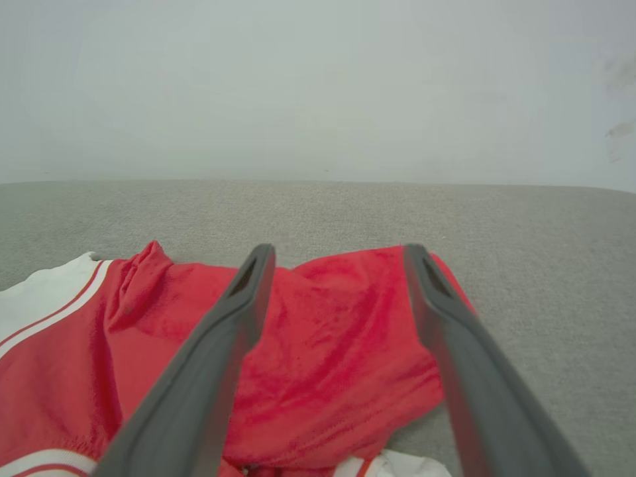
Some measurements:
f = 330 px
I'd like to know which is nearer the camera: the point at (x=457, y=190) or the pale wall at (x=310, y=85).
the point at (x=457, y=190)
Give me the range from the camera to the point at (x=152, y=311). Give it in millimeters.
238 mm
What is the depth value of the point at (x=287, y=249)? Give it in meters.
0.319 m
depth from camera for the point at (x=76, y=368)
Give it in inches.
8.5 in
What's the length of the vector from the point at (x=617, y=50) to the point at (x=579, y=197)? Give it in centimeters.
23.9 cm
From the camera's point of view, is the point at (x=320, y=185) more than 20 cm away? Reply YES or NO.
YES
